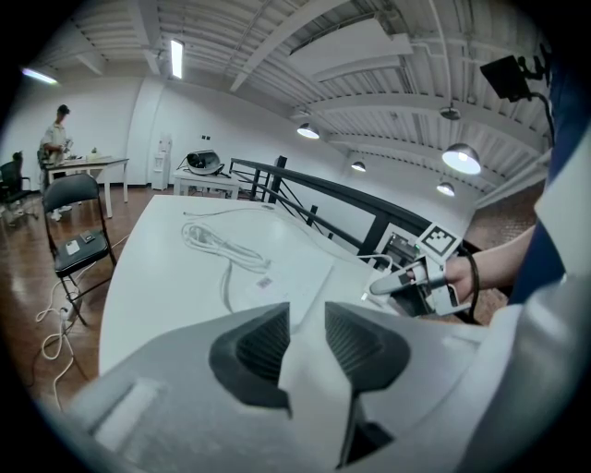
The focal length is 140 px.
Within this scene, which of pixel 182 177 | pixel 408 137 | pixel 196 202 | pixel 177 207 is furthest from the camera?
pixel 408 137

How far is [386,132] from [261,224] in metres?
4.175

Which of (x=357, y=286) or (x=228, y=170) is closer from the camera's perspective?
(x=357, y=286)

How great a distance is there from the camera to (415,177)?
3.634 meters

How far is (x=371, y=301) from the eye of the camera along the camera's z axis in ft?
0.871

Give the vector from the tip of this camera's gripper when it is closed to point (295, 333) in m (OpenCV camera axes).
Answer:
(-0.013, 0.081, 0.056)

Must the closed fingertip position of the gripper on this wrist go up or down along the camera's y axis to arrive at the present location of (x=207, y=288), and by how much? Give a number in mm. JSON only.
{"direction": "down", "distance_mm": 30}

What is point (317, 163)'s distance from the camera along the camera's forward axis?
4505 mm

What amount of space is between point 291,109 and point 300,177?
3.861 meters

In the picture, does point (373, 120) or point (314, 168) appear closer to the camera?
point (373, 120)

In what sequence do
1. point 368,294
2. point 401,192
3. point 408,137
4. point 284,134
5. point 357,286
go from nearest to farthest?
point 368,294, point 357,286, point 408,137, point 284,134, point 401,192

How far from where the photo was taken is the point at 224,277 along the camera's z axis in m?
0.216

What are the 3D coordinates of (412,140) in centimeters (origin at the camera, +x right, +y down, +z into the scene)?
(281.8, -235.4, 250.9)

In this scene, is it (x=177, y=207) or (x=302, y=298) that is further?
(x=177, y=207)

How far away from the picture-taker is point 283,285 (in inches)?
9.53

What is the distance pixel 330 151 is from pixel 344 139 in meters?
0.781

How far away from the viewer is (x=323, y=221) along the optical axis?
0.800 meters

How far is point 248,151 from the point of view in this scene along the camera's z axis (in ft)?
10.671

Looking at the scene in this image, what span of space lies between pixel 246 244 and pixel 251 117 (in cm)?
403.5

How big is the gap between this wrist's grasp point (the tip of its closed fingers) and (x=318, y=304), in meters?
0.140

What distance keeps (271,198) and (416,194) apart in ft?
14.918

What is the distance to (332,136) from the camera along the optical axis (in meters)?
4.084

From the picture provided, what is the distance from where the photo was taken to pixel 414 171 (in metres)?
3.621

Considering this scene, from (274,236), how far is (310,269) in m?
0.169

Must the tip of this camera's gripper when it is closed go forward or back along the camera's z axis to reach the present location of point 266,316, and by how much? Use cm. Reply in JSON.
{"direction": "back", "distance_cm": 2.3}

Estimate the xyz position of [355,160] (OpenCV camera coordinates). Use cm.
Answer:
(218.1, -294.5, 490.8)

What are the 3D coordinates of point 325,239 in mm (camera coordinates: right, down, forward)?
(100, 20, 536)
